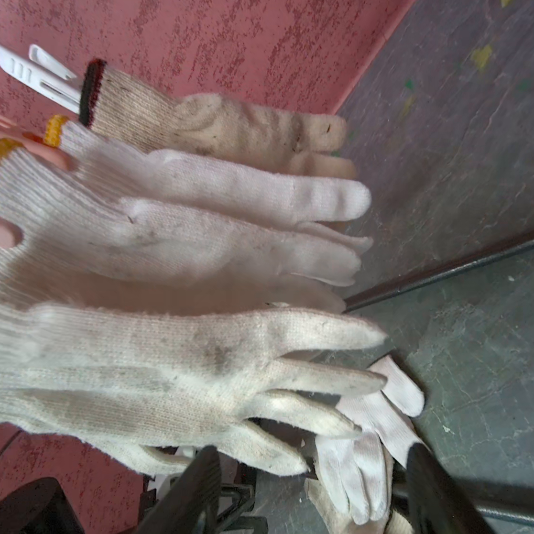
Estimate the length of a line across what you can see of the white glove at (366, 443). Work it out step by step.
True size ~ 15.3 cm
Edges: (337, 510), (400, 369)
Size in pixels = sqrt((400 - 337)**2 + (510 - 369)**2) = 154 px
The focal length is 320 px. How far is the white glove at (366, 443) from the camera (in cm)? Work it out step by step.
Depth = focal length * true size / size in pixels = 320 * 15.3 / 154 = 31.8 cm
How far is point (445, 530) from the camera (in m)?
0.063
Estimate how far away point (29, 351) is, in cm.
11.9
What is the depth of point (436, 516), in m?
0.067
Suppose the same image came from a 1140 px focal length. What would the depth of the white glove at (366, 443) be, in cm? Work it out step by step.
Depth = focal length * true size / size in pixels = 1140 * 15.3 / 154 = 113.3 cm
